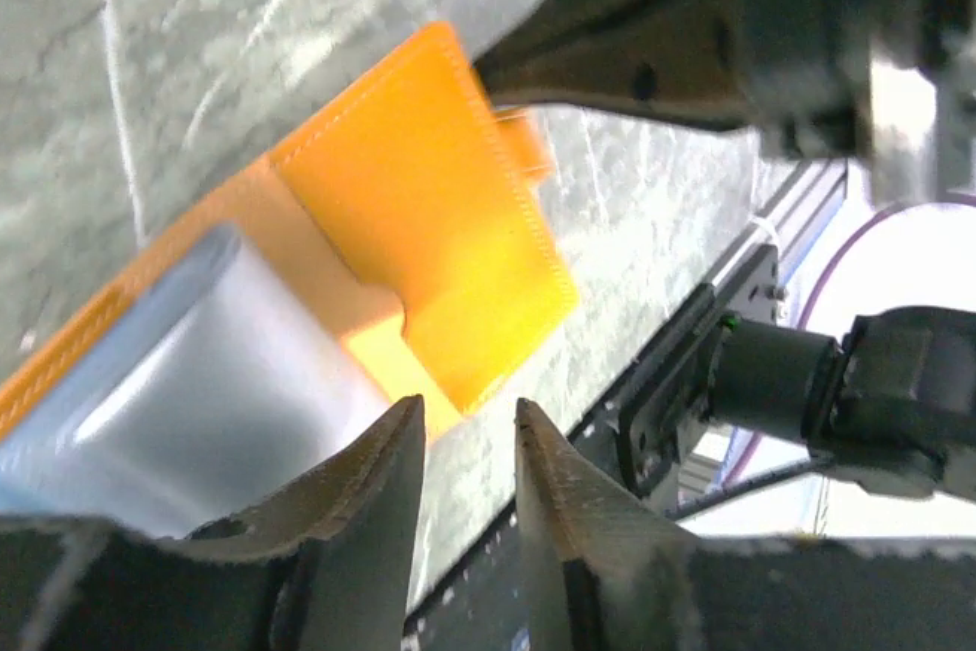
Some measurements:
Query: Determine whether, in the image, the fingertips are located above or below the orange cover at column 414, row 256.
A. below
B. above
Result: A.
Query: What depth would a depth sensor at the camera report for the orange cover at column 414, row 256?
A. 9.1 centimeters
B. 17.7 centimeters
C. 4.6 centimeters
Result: B.
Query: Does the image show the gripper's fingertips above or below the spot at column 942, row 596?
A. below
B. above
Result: B.
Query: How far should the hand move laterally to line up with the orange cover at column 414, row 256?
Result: Left by 1.6 centimeters
